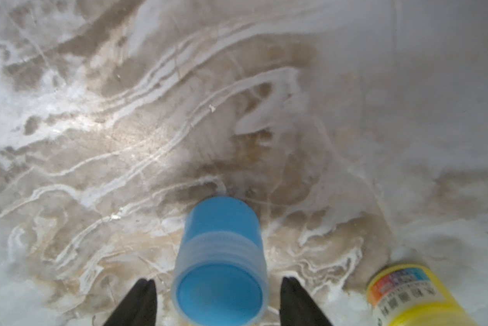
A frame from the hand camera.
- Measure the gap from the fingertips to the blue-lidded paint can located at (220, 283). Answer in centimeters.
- 1.2 centimeters.
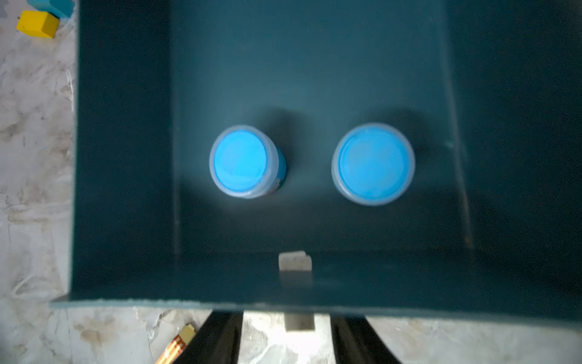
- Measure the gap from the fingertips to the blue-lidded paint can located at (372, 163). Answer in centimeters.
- 6.8 centimeters.
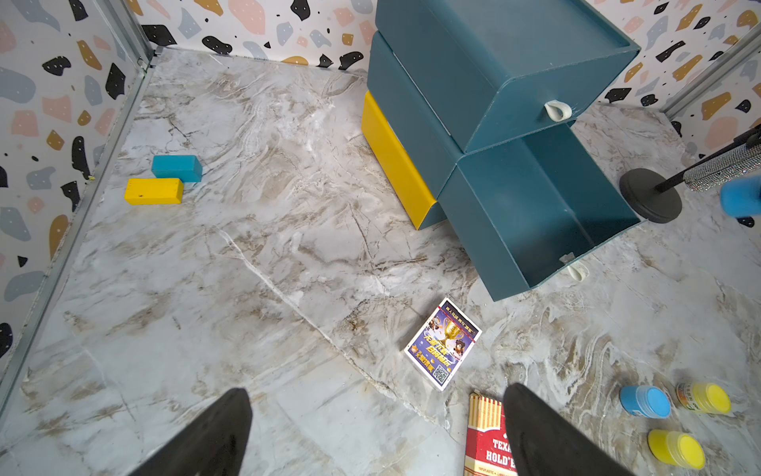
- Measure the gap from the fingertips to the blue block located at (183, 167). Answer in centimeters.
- 38.8 centimeters.
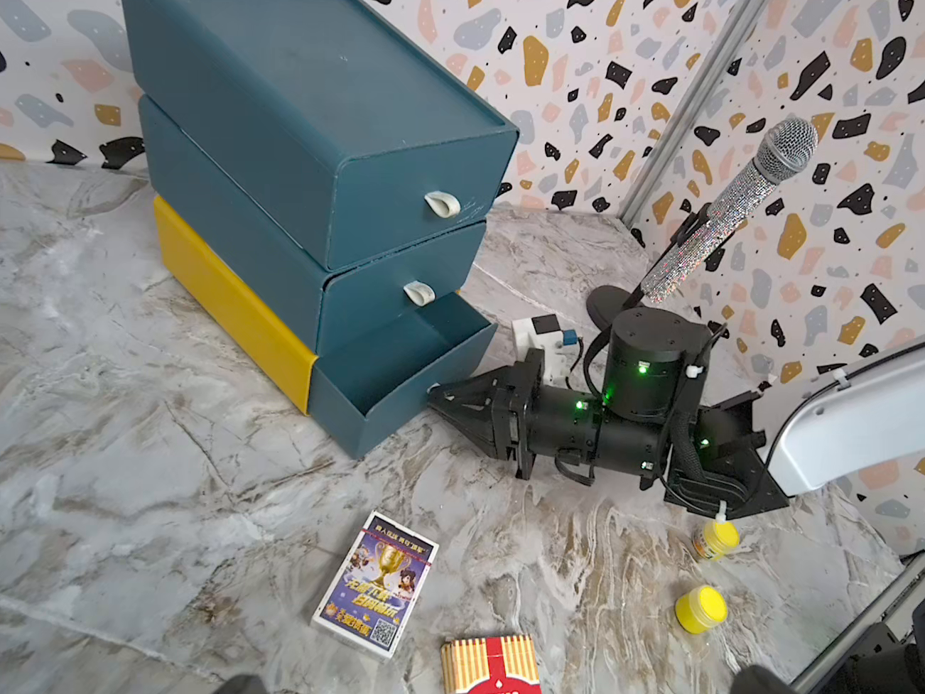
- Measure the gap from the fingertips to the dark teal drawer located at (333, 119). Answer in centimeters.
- 29.3 centimeters.
